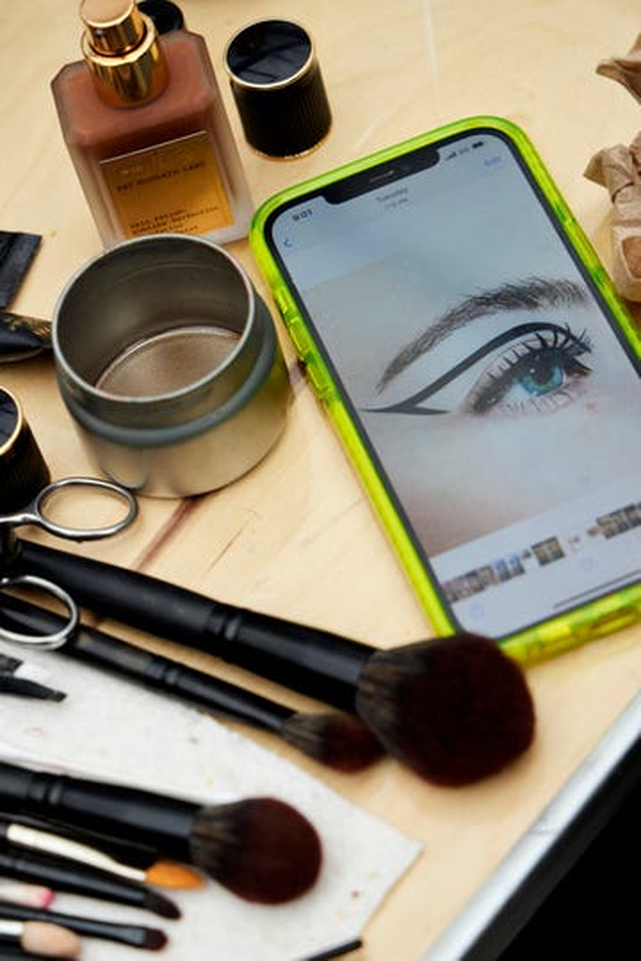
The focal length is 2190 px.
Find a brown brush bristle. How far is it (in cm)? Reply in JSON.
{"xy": [447, 707], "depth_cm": 53.0}
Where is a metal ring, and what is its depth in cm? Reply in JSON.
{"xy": [84, 529], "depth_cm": 60.8}
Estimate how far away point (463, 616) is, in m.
0.568
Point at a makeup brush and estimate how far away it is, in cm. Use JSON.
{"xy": [383, 687], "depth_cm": 54.1}
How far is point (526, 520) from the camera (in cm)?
57.9
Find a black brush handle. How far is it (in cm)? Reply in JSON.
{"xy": [210, 623], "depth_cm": 56.8}
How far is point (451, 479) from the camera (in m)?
0.587
